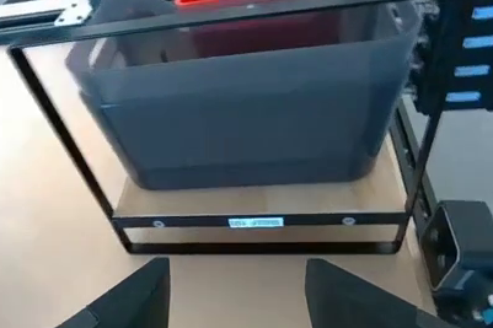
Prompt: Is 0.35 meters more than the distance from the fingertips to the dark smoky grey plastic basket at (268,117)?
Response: yep

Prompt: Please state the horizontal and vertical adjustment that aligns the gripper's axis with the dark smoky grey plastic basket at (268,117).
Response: 0.027 meters right, 0.025 meters up

